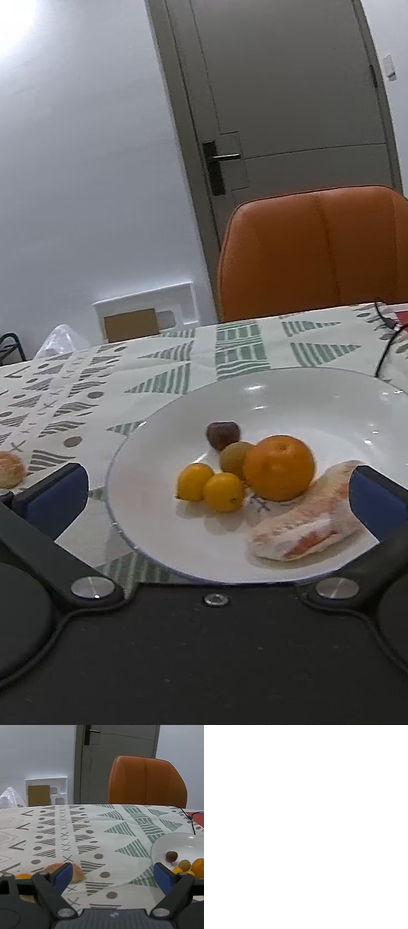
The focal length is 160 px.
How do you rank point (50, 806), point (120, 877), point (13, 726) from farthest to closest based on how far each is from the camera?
point (13, 726)
point (50, 806)
point (120, 877)

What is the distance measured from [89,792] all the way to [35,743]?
0.80 m

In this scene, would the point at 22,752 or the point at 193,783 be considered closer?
the point at 193,783

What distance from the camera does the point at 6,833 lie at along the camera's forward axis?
367 mm

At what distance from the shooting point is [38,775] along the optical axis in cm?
154.7

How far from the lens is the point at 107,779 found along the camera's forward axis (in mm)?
1698

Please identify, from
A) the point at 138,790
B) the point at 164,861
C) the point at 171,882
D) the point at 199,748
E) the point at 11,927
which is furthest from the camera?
the point at 199,748

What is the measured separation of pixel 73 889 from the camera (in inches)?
9.86

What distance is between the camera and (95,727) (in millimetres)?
1397

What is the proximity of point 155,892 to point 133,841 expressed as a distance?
146 mm

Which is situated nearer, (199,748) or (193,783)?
(199,748)

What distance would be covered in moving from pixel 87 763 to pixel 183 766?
938mm

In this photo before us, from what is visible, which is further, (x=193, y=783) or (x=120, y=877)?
(x=193, y=783)

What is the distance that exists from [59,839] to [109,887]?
0.17m

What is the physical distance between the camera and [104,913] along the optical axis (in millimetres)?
59

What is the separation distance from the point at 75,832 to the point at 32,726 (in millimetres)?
1484

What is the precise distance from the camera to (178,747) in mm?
1223

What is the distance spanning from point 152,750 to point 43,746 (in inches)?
45.77

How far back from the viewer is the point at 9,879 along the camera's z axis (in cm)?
8.4

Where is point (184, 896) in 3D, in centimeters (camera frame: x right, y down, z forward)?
(4.1, 3.6, 6.9)

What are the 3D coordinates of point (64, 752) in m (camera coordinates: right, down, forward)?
(-0.388, -0.740, 1.485)

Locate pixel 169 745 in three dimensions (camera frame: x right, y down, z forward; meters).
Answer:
(0.652, -0.808, 1.350)

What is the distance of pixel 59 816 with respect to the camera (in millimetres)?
458
